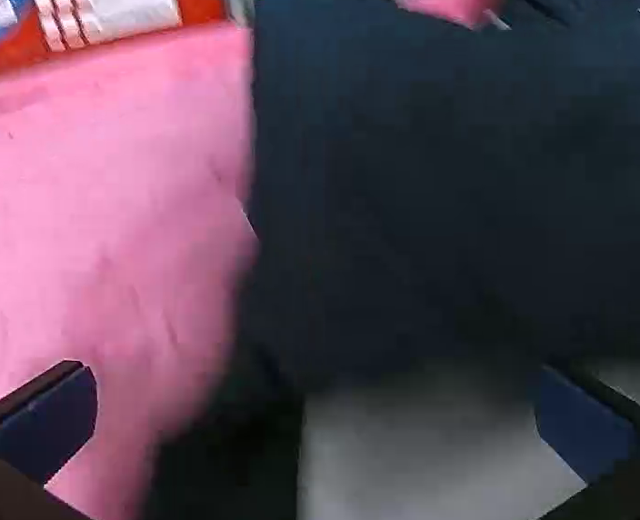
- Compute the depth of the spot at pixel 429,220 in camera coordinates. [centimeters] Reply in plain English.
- The spot at pixel 429,220 is at a depth of 19.0 cm.
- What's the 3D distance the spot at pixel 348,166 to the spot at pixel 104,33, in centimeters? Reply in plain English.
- From the spot at pixel 348,166 to the spot at pixel 104,33 it is 29.5 cm.
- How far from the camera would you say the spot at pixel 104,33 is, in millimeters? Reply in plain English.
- The spot at pixel 104,33 lies at roughly 429 mm from the camera.
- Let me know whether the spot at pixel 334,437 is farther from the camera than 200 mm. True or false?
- false
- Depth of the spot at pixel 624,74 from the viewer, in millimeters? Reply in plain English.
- The camera sees the spot at pixel 624,74 at a depth of 249 mm.
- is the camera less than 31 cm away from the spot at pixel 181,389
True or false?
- true
